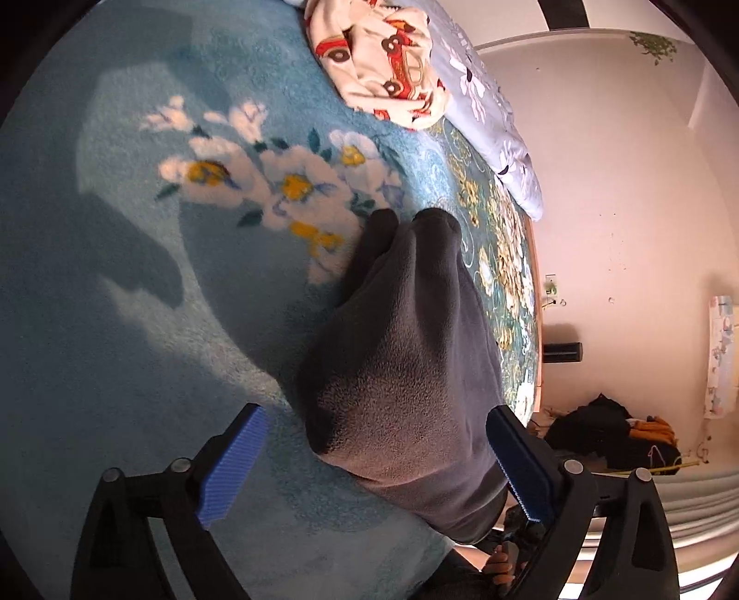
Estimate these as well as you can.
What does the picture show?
A two-jawed gripper is held over a dark grey fleece item lying on a blue floral bed cover, with more folded fabric and a pale wall beyond.
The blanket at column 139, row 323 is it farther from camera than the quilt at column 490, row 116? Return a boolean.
False
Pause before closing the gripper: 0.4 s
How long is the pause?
0.4 s
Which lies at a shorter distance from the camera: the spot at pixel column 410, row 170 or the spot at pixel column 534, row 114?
The spot at pixel column 410, row 170.
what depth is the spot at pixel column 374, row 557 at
20.9 cm.
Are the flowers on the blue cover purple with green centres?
No, the flowers are white with yellow centres.
